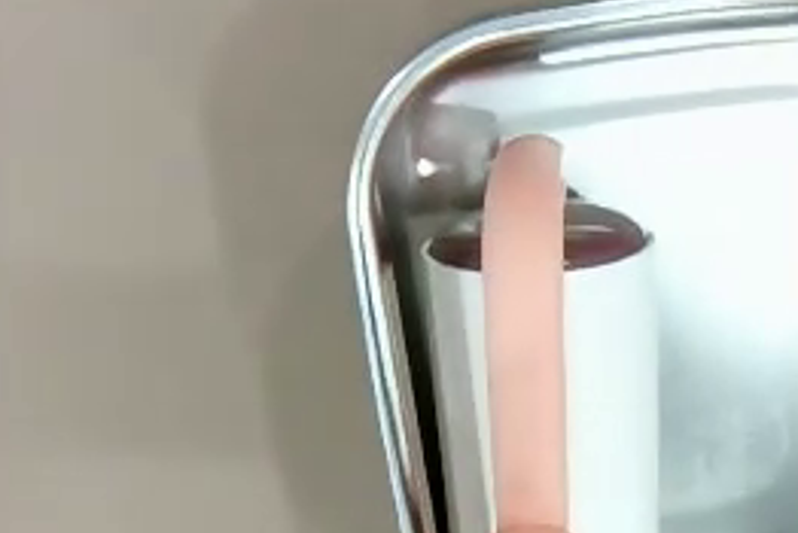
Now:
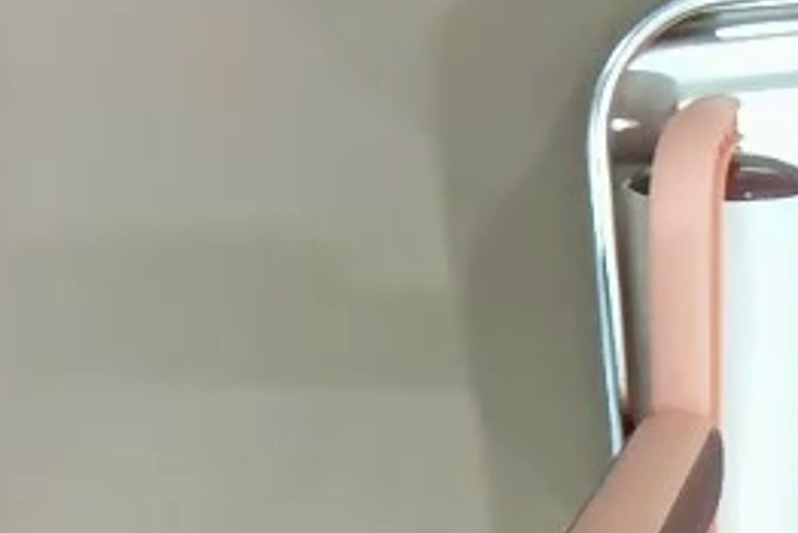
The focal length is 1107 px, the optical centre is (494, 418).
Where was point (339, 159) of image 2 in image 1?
[112, 217]
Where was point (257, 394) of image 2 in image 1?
[46, 476]
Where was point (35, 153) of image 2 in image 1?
out of view
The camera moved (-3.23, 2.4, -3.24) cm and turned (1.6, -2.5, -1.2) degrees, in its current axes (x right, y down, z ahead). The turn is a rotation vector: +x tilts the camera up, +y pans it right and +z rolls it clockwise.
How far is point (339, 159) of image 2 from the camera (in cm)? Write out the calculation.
Same point in image 1: (112, 217)
Lens distortion: too large to triangulate
Depth by eye ≈ 25.4 cm
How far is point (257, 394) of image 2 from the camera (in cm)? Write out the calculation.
Same point in image 1: (46, 476)
Lens distortion: too large to triangulate
Depth by eye ≈ 27.5 cm
